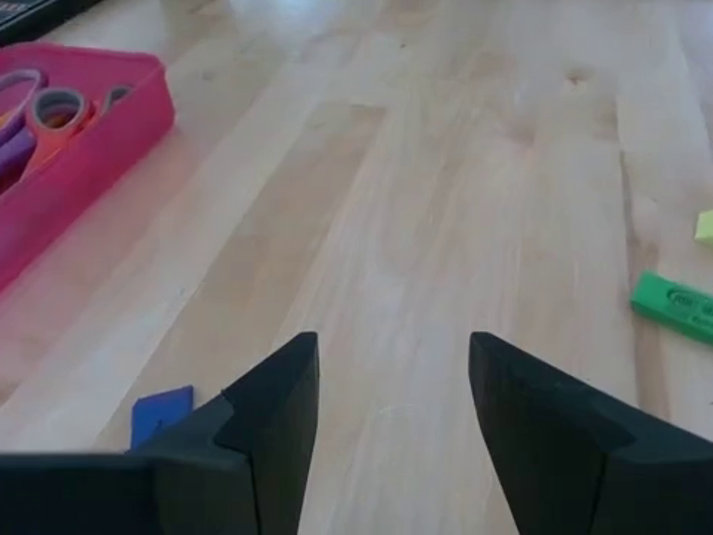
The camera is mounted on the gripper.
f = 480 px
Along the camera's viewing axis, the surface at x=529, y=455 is 7.8 cm out.
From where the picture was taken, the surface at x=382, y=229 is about 24.0 cm away.
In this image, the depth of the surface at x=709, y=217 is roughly 22.4 cm.
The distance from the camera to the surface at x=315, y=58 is 37.0 cm.
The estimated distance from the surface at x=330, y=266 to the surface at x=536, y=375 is 15.1 cm.
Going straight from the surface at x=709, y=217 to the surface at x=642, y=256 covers 4.1 cm.
